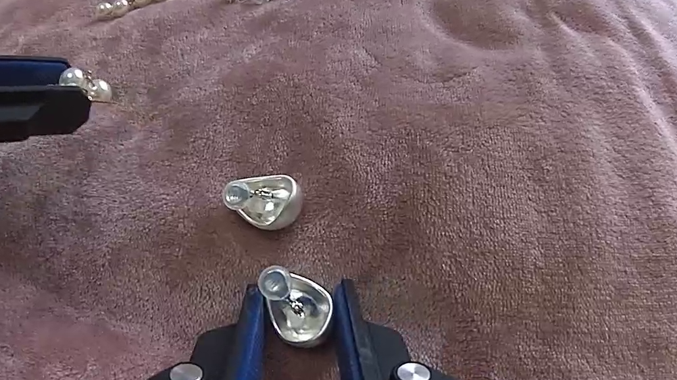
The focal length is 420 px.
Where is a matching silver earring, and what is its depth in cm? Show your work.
Position in the image: (264, 201)
Endpoints: (227, 207), (302, 200)
Apparent size = sqrt((302 - 227)^2 + (207 - 200)^2) = 75 px
Real size ≈ 2.4 cm
Depth = focal length * real size / apparent size = 420 * 2.4 / 75 = 13.4 cm
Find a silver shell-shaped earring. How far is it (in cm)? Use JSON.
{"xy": [303, 313], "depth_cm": 11.4}
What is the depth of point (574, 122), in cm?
13.8
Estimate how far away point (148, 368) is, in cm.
11.1
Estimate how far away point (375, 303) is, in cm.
11.7
